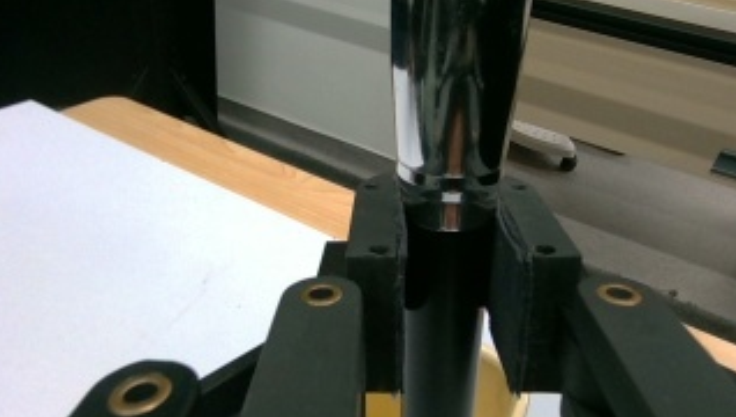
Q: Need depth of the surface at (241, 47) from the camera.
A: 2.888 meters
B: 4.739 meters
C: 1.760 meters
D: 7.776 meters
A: C
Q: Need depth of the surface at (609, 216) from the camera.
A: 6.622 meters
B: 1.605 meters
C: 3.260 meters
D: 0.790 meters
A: B
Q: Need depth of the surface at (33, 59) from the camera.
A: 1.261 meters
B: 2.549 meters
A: A
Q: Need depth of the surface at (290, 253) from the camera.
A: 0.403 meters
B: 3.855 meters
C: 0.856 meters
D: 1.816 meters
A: A
